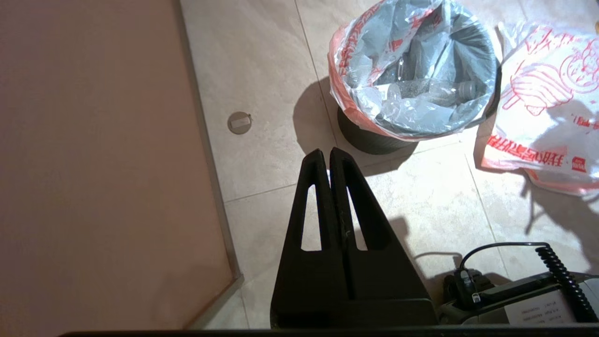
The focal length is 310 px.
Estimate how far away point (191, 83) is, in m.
0.75
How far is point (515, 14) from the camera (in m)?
0.82
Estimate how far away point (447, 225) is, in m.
0.73
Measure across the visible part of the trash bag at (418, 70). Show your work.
Actual size ~ 27.8 cm
Edges: (329, 70), (497, 70)
Apparent size = 497 - 329 = 168 px
